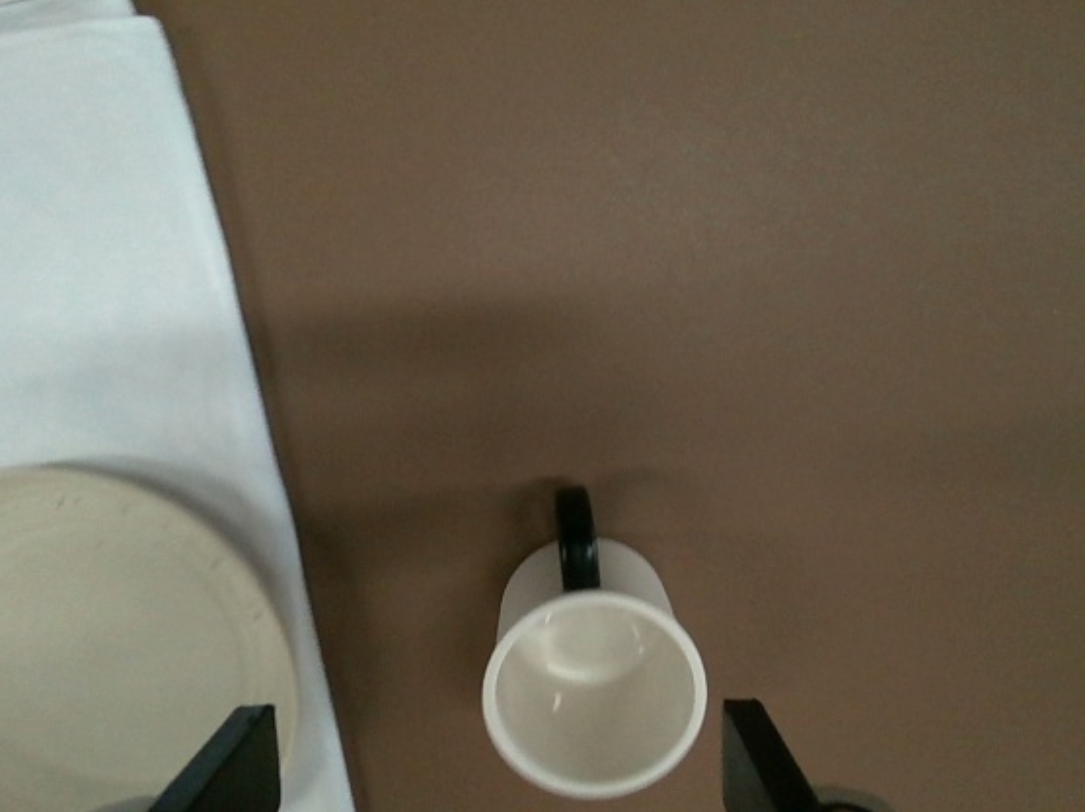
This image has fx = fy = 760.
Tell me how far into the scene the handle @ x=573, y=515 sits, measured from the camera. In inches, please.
13.8 in.

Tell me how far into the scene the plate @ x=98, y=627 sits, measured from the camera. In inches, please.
15.4 in.

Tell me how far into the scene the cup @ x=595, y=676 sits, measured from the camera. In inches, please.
15.7 in.

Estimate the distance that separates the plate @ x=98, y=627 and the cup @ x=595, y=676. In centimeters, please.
26.1 cm.

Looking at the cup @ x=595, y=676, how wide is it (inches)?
3.9 in.

